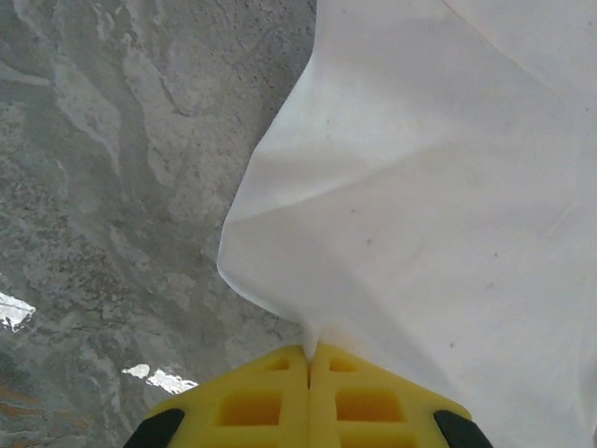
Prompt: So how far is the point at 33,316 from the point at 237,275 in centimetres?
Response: Close to 6.0 cm.

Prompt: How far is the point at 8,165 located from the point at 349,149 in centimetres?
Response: Roughly 10.2 cm.

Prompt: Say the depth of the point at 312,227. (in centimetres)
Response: I'd estimate 13.9 cm.

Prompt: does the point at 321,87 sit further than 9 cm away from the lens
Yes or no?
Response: Yes.

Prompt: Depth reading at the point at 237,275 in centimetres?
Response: Its depth is about 13.3 cm.

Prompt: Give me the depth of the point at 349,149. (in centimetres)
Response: That's 13.8 cm.

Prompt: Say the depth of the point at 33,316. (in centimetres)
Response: 11.4 cm.

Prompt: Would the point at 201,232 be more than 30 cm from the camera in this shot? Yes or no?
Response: No.

